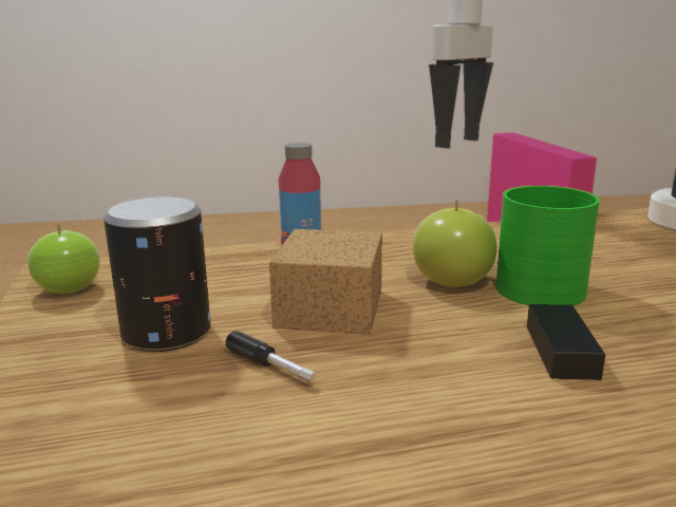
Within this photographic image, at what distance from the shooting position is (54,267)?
22.72 inches

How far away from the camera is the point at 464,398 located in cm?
43.1

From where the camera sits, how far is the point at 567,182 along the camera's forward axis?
215.9cm

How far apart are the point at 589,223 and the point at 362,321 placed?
0.219m

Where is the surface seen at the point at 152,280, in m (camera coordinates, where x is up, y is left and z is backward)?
(-0.020, 0.140, -0.473)

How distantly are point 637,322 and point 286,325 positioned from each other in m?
0.302

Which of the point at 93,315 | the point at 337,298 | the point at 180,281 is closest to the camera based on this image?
the point at 180,281

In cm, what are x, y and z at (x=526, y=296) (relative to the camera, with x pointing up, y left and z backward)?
(-3.9, -17.3, -57.2)

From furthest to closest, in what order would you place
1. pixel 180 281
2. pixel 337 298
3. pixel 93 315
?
1. pixel 93 315
2. pixel 337 298
3. pixel 180 281

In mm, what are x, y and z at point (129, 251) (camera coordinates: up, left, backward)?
(1, 156, -467)

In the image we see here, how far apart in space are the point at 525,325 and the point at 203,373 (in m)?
0.271

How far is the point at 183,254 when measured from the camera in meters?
0.478

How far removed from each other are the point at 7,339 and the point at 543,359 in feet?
1.424

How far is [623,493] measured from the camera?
342 mm

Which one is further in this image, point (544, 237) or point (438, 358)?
point (544, 237)

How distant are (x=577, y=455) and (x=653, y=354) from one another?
0.521 ft

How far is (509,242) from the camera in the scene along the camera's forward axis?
0.573 metres

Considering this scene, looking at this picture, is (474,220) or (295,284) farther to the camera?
(474,220)

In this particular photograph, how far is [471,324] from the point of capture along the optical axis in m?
0.538

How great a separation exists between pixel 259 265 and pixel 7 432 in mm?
321

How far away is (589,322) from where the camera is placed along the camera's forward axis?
1.769 ft

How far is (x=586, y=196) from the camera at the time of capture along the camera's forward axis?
586mm
